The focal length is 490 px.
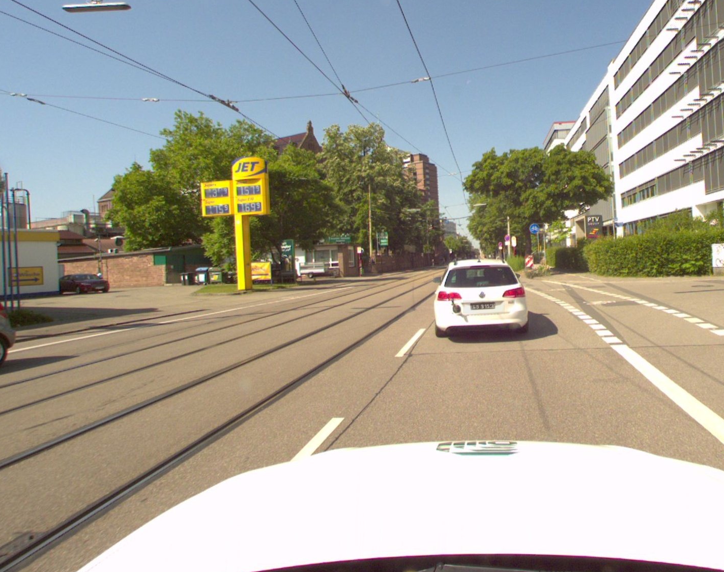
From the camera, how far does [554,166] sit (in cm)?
2898

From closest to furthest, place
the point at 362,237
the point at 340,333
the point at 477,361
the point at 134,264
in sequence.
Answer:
the point at 477,361
the point at 340,333
the point at 134,264
the point at 362,237

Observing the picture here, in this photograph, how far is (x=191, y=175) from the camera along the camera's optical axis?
179 ft

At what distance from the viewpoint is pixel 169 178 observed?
51.8 metres

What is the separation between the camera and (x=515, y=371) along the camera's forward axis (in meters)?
6.27

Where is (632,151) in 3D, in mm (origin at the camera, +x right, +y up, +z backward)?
(25580, 12561, -41831)

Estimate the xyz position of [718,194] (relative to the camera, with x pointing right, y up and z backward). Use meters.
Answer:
(21.72, 5.46, -26.02)

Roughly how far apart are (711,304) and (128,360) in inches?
487

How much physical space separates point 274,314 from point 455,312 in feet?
32.4

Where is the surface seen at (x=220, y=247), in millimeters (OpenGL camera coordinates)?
(-9337, 2783, -37437)

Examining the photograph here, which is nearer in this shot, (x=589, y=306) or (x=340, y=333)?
(x=340, y=333)

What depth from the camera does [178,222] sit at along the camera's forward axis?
173ft

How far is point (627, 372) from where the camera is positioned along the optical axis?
5.69m

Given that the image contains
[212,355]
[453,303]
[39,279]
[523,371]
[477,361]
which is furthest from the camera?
[39,279]

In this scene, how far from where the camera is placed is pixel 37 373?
9.48 m

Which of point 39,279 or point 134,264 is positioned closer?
point 39,279

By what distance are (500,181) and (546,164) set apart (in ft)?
10.9

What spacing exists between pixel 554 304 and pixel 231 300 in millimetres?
18285

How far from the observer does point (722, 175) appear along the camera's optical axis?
25228 millimetres

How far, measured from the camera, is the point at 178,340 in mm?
12306

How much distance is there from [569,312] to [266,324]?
7.96 m

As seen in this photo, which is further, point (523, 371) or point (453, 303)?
point (453, 303)

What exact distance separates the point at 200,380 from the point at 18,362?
489 centimetres
